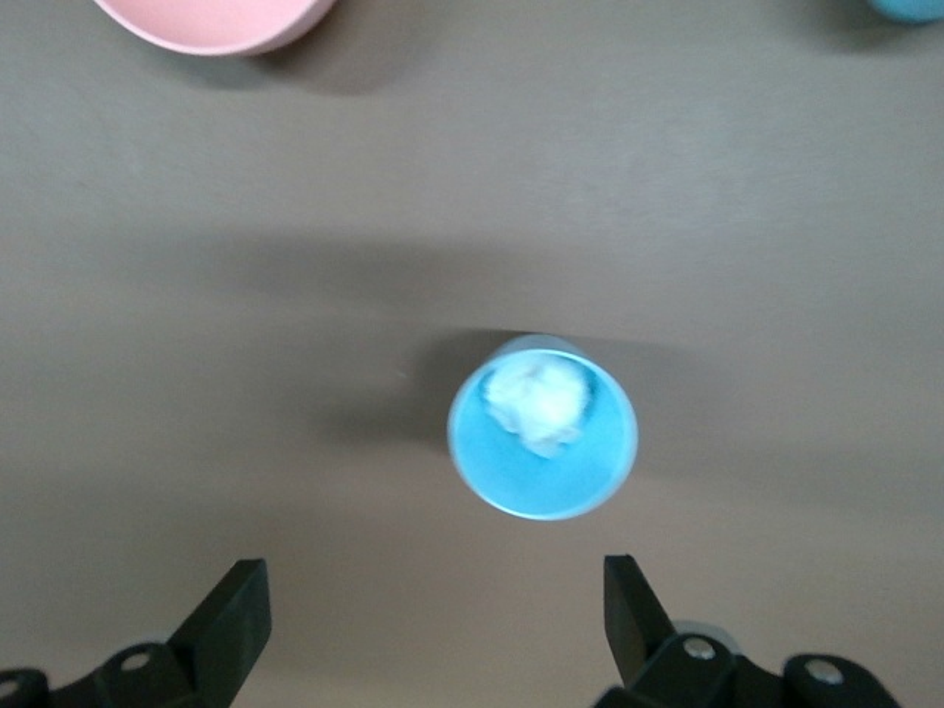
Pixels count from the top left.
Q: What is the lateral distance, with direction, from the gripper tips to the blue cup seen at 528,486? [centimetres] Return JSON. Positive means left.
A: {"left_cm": -3.7}
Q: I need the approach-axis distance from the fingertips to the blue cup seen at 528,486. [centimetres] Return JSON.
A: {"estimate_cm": 10.7}
